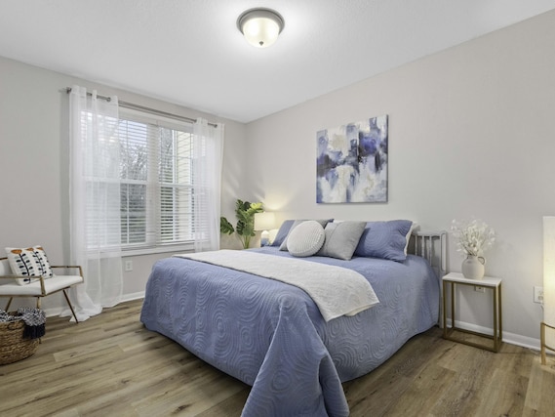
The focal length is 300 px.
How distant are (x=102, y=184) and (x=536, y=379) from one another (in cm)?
417

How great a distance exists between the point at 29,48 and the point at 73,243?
193cm

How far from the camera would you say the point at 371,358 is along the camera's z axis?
1911 mm

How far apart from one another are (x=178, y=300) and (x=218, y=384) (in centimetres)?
73

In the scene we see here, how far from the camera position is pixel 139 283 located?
12.5ft

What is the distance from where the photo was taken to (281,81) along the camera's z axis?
137 inches

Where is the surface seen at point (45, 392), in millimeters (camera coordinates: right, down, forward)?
(-1413, 1116, 1790)

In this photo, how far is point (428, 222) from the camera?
2956 millimetres

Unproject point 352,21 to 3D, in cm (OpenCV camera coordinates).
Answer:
(60, -149, 240)

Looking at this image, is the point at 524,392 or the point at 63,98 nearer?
the point at 524,392

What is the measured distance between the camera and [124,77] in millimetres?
3345

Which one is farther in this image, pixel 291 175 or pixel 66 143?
pixel 291 175

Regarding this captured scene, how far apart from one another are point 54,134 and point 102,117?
520 millimetres

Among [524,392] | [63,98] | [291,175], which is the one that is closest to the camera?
[524,392]

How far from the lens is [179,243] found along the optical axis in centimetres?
421

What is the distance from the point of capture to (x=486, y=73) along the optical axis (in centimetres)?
262

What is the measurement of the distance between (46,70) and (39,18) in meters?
0.99

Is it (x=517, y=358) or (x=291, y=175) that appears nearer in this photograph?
(x=517, y=358)

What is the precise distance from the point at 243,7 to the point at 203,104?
2.15 metres

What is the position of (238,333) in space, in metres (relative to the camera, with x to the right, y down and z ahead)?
(-0.23, 0.75, 1.78)

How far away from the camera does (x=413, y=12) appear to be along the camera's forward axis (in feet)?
7.52

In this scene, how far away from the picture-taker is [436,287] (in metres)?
2.79

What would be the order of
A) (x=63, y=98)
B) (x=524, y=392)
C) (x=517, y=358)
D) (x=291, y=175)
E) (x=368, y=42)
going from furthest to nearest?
(x=291, y=175) > (x=63, y=98) > (x=368, y=42) > (x=517, y=358) > (x=524, y=392)
